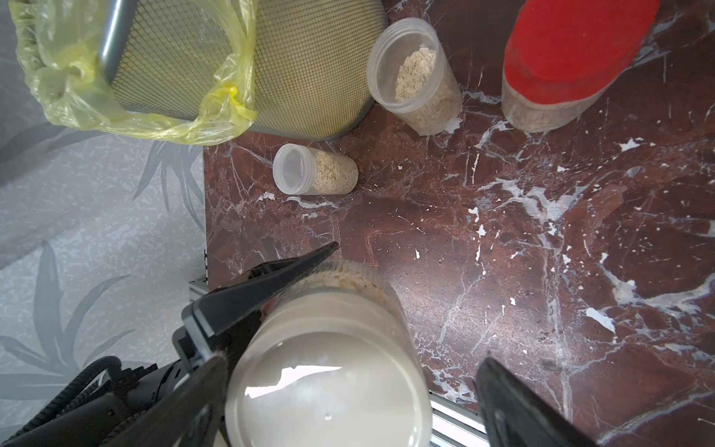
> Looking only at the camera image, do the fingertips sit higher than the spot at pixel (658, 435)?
Yes
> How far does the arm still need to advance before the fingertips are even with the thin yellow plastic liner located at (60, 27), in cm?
Roughly 8.1 centimetres
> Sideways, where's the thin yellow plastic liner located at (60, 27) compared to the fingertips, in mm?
137 millimetres left
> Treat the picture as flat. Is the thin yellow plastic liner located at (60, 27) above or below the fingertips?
Above
